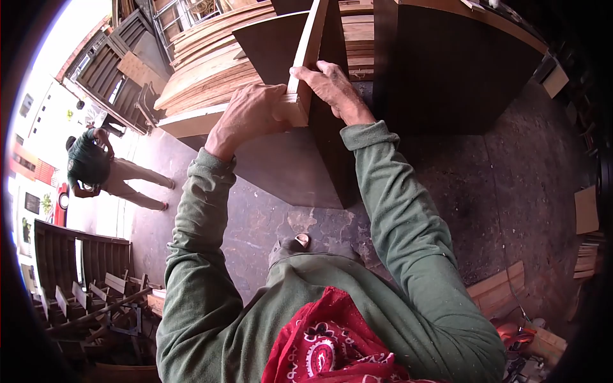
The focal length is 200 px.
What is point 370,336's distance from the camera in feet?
0.473

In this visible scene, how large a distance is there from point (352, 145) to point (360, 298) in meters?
0.226

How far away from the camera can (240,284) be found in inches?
56.22

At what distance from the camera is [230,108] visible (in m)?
0.273

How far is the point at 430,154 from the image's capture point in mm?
1410

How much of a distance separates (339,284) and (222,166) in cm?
26.6

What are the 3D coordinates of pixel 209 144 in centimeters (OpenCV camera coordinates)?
(-16.0, -6.7, 27.3)

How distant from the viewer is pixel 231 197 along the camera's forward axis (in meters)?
1.611

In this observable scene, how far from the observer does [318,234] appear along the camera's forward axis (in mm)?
1386

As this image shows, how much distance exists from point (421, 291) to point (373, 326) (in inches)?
3.20

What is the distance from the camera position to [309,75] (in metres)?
0.272

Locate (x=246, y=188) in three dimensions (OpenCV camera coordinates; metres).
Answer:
(-0.547, 0.005, 1.604)

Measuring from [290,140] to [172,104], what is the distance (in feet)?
8.617

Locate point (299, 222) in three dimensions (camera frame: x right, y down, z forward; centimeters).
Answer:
(-8.6, 25.5, 142.8)

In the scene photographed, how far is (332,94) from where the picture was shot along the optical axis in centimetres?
26.9

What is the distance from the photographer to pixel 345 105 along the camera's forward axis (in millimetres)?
273
